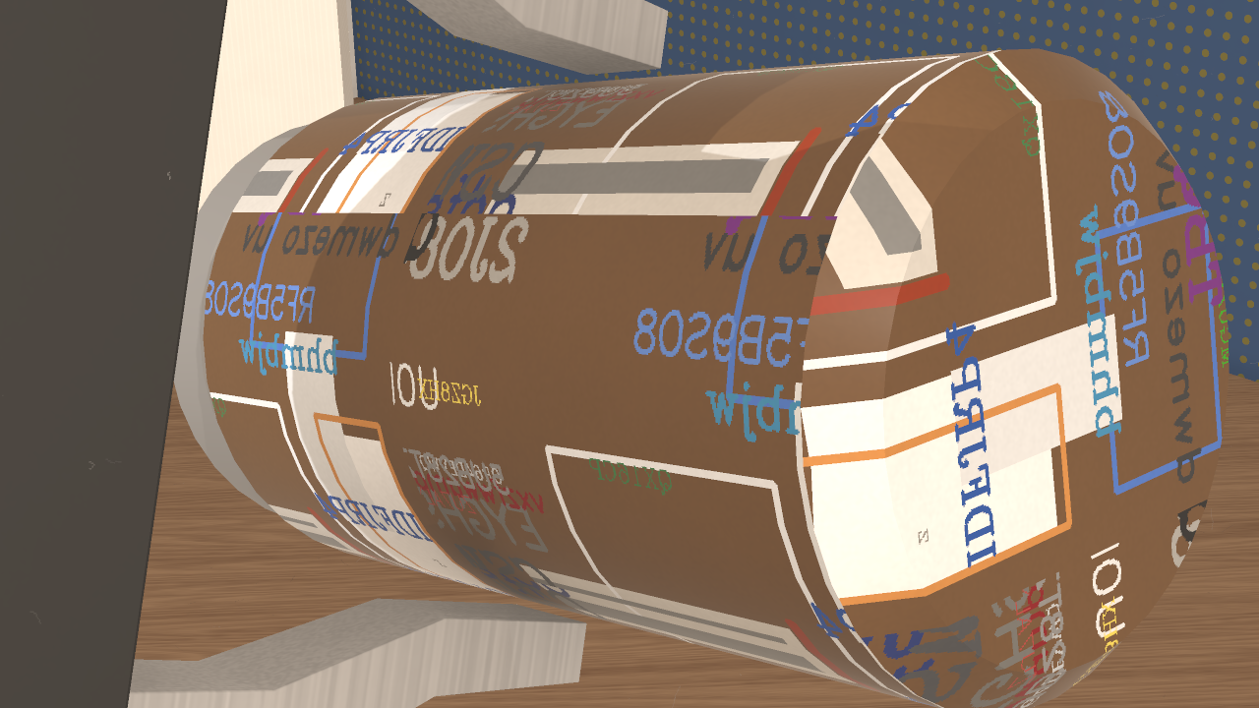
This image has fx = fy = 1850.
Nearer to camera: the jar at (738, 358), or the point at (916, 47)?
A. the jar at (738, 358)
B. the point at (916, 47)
A. the jar at (738, 358)
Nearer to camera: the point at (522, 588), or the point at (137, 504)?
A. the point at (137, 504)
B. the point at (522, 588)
A. the point at (137, 504)
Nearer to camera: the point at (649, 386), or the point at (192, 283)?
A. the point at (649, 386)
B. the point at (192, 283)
A. the point at (649, 386)
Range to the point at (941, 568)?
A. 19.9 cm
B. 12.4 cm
A. 19.9 cm
